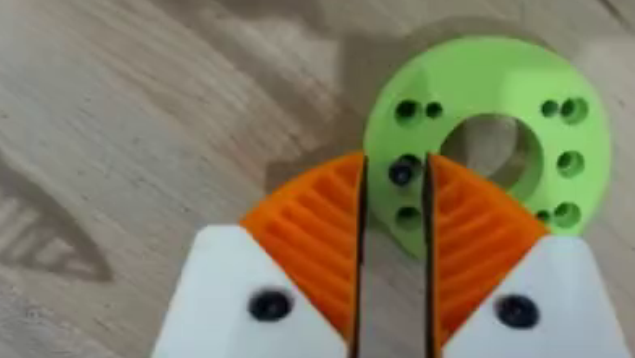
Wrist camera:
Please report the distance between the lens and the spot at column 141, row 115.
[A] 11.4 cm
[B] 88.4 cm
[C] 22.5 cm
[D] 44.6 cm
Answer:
C
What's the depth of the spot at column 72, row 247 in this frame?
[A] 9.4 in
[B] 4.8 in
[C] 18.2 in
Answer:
A
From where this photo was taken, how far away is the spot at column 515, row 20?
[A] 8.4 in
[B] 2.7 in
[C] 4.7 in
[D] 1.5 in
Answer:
A
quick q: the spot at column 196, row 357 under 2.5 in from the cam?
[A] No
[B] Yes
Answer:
A
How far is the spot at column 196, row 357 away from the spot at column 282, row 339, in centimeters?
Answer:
1.6 cm
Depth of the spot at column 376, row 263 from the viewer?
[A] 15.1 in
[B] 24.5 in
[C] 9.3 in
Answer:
C
